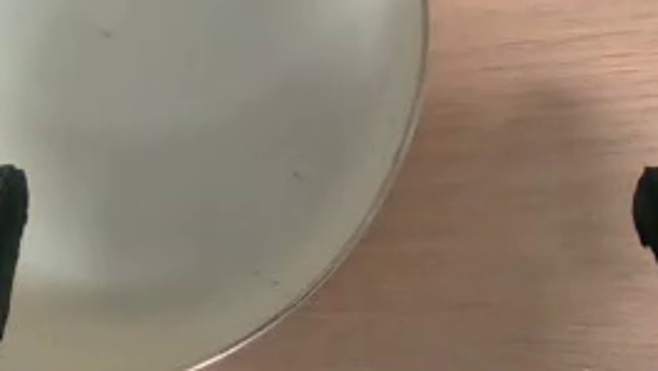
How far from the camera would you say the surface at column 145, row 202 is? Answer in a sentence. The surface at column 145, row 202 sits 20.3 centimetres from the camera.
Estimate, in the real 3D scene, the distance from the dish at column 130, row 85 to the surface at column 579, row 8. Answer in a sentence. The dish at column 130, row 85 and the surface at column 579, row 8 sit about 11.0 centimetres from each other.
Depth to the dish at column 130, row 85, please. Answer in a sentence. The camera is separated from the dish at column 130, row 85 by 20.8 centimetres.
Tell me how far into the scene the surface at column 28, row 90 sits, measured from the camera. Answer in a sentence. The camera's distance to the surface at column 28, row 90 comes out to 21.2 centimetres.
In this photo, does the surface at column 310, row 285 lie less than 10 centimetres from the point the shot was taken from? Return a boolean. false
Depth to the surface at column 380, row 297, please. Answer in a sentence. Measured from the camera, the surface at column 380, row 297 is 18.3 centimetres away.
Can you tell how far the surface at column 467, row 80 is from the camera? Answer in a sentence. The picture puts the surface at column 467, row 80 at a depth of 18.8 centimetres.
